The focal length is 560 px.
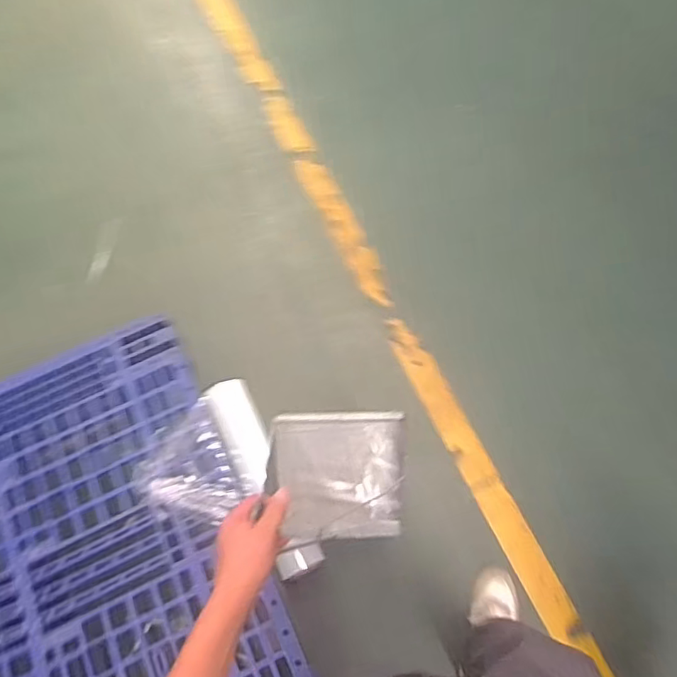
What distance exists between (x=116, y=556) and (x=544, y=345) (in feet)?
4.60

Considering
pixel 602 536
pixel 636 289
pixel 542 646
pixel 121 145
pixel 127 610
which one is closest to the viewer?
pixel 542 646

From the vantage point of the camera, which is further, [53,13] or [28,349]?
[53,13]

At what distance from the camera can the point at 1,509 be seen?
1.29 m

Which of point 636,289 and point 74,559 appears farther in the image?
point 636,289

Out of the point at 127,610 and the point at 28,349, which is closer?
the point at 127,610

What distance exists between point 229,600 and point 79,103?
1938mm

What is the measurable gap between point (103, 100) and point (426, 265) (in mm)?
1301

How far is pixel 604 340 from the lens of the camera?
168.5 cm

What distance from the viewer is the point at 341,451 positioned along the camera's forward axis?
1.15 m

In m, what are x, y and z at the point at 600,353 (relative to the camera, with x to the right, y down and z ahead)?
(0.795, 0.044, 1.700)

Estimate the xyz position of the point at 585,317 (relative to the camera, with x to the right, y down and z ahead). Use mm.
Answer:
(761, -65, 1726)

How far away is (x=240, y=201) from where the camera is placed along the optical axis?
5.634ft

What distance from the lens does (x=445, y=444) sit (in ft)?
4.79

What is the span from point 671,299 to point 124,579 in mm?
1522

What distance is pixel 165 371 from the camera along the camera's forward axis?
4.591 feet

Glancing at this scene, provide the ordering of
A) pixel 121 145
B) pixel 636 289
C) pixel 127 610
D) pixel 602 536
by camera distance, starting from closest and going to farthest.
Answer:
pixel 127 610, pixel 636 289, pixel 602 536, pixel 121 145

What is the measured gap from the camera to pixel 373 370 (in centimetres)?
153.6

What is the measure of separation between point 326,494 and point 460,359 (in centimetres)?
112.4

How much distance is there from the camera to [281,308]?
1628 millimetres

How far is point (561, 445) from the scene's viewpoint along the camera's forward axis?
6.026 feet

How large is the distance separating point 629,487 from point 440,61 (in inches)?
69.30

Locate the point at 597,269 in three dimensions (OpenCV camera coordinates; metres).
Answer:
(0.768, -0.205, 1.661)
